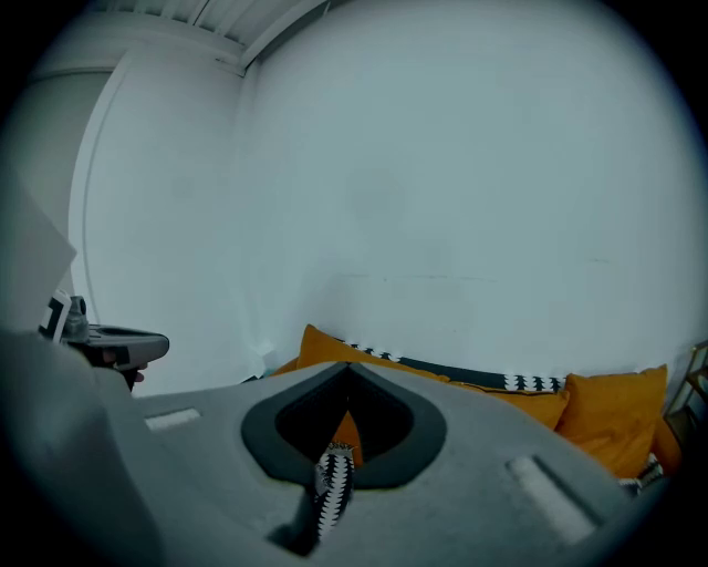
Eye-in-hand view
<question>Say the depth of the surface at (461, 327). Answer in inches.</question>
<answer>17.2 in.</answer>
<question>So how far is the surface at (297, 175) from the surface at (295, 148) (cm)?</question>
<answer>14.0 cm.</answer>
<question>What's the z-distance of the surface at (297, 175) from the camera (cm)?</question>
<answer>66.5 cm.</answer>
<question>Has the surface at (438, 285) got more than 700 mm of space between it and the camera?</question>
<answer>No.</answer>
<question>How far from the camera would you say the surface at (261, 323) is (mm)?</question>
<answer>1053 mm.</answer>
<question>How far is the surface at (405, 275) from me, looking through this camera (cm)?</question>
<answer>50.8 cm.</answer>
